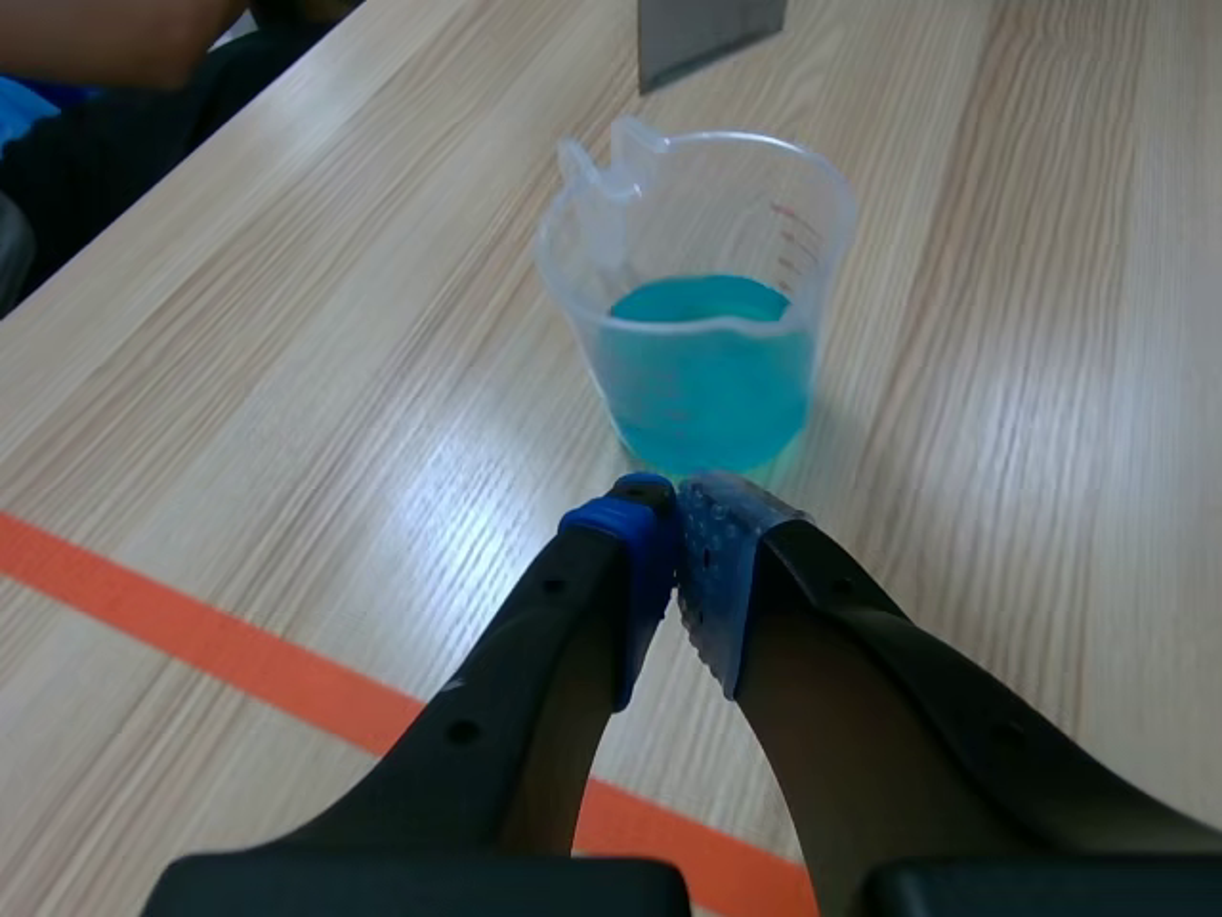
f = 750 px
the blue-liquid cup located at [690, 256] width: 8.7cm
the blue-liquid cup located at [690, 256] camera distance: 27.5cm
